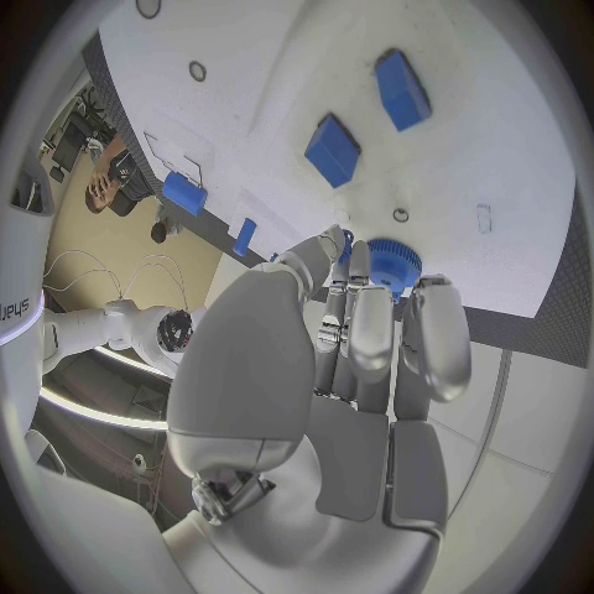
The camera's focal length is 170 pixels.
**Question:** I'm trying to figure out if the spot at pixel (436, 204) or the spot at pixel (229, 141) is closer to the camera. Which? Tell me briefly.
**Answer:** The spot at pixel (436, 204) is nearer the lens.

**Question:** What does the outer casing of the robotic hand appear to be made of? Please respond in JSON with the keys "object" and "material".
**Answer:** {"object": "robotic hand casing", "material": "metal or hard plastic"}

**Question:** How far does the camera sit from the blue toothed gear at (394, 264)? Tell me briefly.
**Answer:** That's 12.8cm.

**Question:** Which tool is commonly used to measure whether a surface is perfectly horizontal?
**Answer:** A spirit level.

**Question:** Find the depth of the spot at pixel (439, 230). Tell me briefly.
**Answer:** 8.8cm.

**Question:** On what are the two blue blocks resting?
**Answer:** On the white work surface.

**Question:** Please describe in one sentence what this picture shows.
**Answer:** A fisheye view shows a grey and silver robotic hand reaching towards a white work surface that holds several blue parts, with another robotic arm and people in the background.

